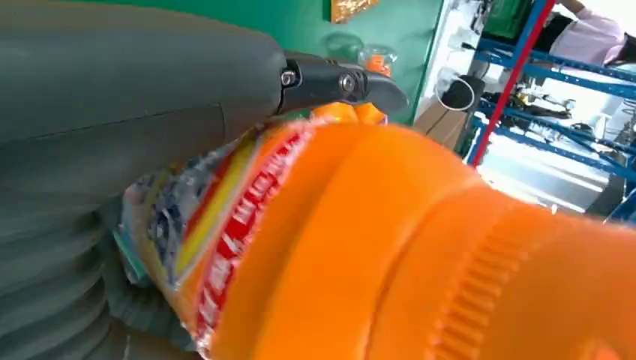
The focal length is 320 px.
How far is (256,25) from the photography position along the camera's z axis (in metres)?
0.331

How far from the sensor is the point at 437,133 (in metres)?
0.892
